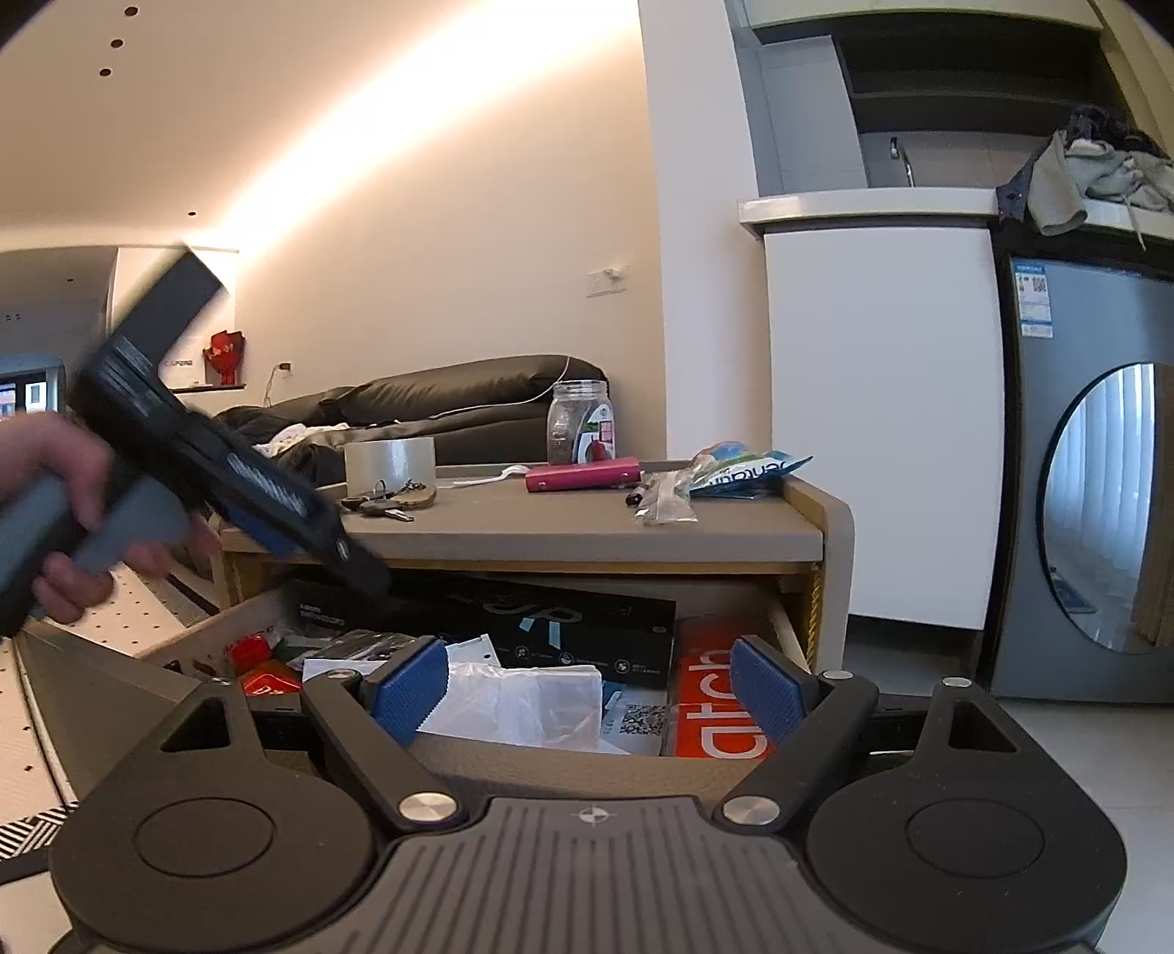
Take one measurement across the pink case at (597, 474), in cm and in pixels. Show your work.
True size ≈ 10.4 cm
Edge pixels: (525, 482), (640, 470)
Size in pixels = √((640 − 525)² + (482 − 470)²) = 116 px
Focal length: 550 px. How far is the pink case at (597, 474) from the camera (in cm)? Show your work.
Distance from the camera = focal length × true size ÷ size in pixels = 550 × 10.4 ÷ 116 = 49.3 cm
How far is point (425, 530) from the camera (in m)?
0.324
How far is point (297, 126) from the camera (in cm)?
247.7
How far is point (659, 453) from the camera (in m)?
1.824
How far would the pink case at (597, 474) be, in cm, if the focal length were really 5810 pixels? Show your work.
Distance from the camera = focal length × true size ÷ size in pixels = 5810 × 10.4 ÷ 116 = 520.9 cm
